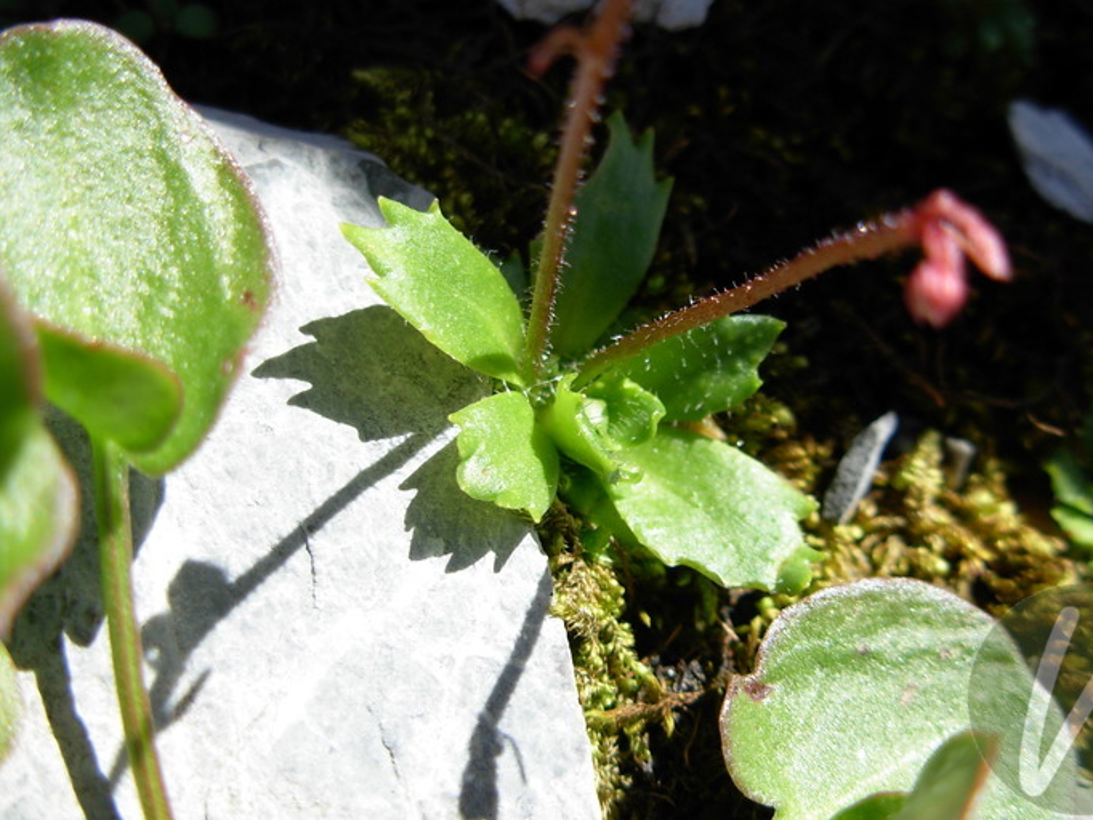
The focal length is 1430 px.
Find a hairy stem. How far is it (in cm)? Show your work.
Pixel: (755, 290)
Endpoints: (579, 370), (903, 226)
Span in pixels = √((903 - 579)² + (370 - 226)²) = 355 px
True span ≈ 3.3 cm
Depth = focal length · true span / span in pixels = 1430 · 3.3 / 355 = 13.3 cm
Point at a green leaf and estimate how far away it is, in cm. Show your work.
Pixel: (869, 705)
Endpoints: (725, 740), (1026, 667)
Span in pixels = √((1026 - 725)² + (740 - 667)²) = 310 px
True span ≈ 3.2 cm
Depth = focal length · true span / span in pixels = 1430 · 3.2 / 310 = 14.8 cm
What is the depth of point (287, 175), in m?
0.153
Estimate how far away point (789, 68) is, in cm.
19.6
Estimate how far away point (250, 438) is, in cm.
14.0
